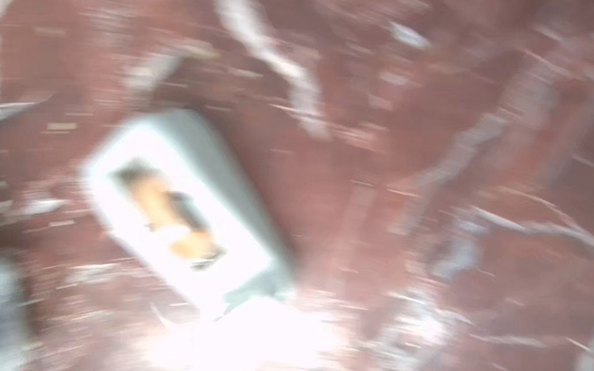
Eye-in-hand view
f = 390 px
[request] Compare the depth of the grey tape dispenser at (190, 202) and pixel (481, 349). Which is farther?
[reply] pixel (481, 349)
